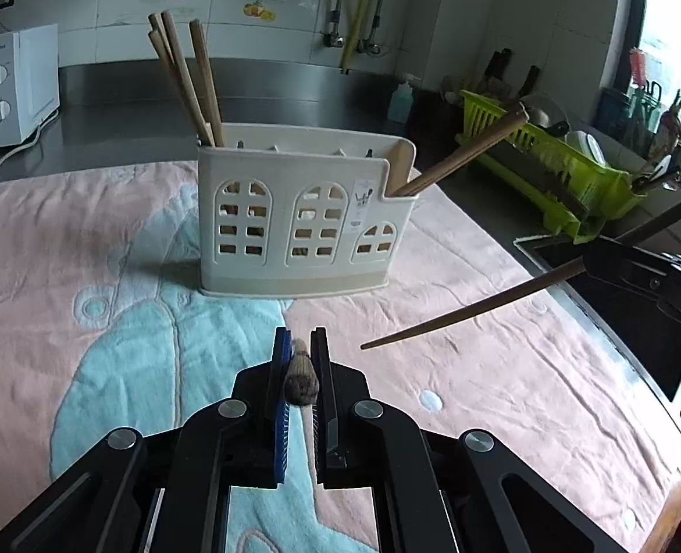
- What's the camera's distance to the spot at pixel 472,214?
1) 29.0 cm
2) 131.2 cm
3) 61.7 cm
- 3
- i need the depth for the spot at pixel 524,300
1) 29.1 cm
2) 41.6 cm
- 2
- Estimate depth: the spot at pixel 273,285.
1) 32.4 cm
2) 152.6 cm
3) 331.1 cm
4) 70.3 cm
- 1
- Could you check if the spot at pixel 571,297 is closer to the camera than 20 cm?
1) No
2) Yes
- 1
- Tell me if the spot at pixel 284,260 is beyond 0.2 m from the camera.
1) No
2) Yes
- 2
